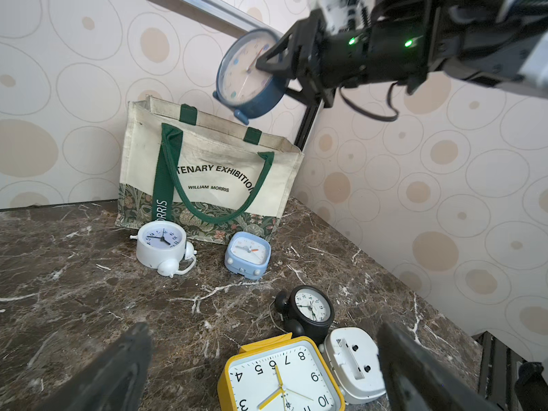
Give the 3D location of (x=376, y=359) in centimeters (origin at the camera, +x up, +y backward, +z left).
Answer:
(-22.7, -36.7, -16.0)

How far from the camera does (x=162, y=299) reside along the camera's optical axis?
0.370 meters

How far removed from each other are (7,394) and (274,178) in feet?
1.426

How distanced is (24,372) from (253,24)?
694 millimetres

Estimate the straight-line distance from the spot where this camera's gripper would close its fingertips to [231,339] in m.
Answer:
0.305

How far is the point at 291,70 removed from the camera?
11.23 inches

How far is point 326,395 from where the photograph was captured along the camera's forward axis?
12.23 inches

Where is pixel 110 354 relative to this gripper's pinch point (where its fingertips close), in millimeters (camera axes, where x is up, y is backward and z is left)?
(5, 23, 49)

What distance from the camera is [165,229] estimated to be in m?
0.453

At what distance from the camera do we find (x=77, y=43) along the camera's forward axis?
1.278 ft

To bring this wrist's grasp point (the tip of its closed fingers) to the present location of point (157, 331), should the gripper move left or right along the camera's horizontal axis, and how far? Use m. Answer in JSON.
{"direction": "left", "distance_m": 0.167}

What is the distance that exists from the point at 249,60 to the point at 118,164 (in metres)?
0.397

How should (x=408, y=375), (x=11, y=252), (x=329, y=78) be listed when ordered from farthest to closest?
1. (x=11, y=252)
2. (x=329, y=78)
3. (x=408, y=375)

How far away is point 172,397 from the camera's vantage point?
273 mm

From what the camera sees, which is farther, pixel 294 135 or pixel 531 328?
pixel 294 135

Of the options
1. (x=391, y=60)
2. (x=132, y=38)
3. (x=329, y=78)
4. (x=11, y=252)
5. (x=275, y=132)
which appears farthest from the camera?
(x=275, y=132)

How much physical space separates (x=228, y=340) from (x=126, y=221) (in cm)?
31.3

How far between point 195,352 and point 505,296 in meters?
0.700

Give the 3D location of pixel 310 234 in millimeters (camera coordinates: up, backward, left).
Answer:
(-80, -695, -108)

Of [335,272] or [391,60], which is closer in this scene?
[391,60]

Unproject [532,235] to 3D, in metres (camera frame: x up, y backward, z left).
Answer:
(-0.060, -0.527, -0.563)

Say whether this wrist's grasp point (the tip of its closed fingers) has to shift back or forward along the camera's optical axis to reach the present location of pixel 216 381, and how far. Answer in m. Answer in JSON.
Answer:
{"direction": "forward", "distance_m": 0.209}

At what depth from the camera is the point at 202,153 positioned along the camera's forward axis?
0.391 metres

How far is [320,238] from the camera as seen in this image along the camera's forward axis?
686 millimetres

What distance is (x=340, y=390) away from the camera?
33.3 centimetres

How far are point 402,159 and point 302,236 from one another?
36.0 centimetres

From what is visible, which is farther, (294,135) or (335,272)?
(294,135)
